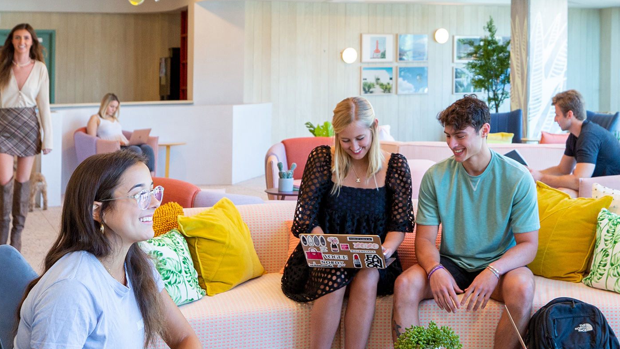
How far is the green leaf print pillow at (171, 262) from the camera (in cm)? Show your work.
Opposite edges: (158, 235), (186, 303)
Real size: about 28.6 cm
Apparent size = sqrt((186 - 158)^2 + (303 - 235)^2) = 74 px
Focal length: about 900 px
Distance from the camera = focal length * real size / apparent size = 900 * 28.6 / 74 = 347.8 cm
